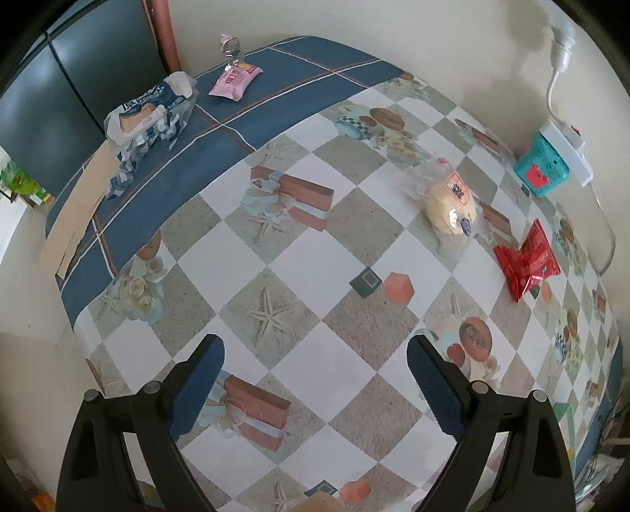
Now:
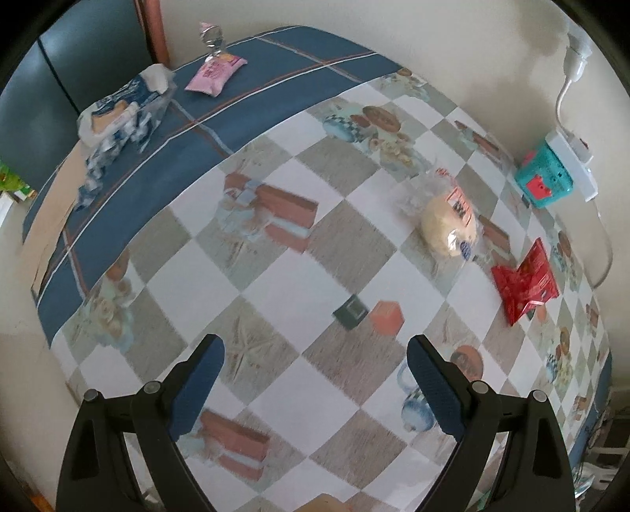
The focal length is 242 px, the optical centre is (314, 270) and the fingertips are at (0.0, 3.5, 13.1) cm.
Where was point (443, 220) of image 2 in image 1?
[444, 201]
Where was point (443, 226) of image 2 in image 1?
[444, 207]
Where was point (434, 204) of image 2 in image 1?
[435, 188]
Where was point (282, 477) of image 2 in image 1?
[301, 447]
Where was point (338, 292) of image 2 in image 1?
[354, 264]
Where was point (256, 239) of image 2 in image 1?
[279, 220]
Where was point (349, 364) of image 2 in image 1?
[366, 329]
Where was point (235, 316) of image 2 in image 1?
[261, 286]
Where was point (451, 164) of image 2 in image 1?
[452, 157]
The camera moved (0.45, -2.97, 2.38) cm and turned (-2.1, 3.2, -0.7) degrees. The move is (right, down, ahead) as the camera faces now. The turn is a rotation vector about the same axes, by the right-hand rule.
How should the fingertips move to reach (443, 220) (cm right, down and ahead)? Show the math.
Match in image 1: (444, 201)
Lens distortion: too large to triangulate
Depth by eye ≈ 17.8 cm
Right of the camera ≈ 10.8 cm
Down from the camera ≈ -4.2 cm
Offset = (right, down, depth) - fingertips = (10.8, -4.2, 17.8) - (0.0, 3.5, 13.1) = (10.8, -7.7, 4.7) cm
Is that point where the fingertips would close? no
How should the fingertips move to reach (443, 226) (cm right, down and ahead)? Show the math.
Match in image 1: (444, 207)
Lens distortion: too large to triangulate
Depth by eye ≈ 18.0 cm
Right of the camera ≈ 10.9 cm
Down from the camera ≈ -3.7 cm
Offset = (right, down, depth) - fingertips = (10.9, -3.7, 18.0) - (0.0, 3.5, 13.1) = (10.9, -7.2, 4.9) cm
Is that point where the fingertips would close? no
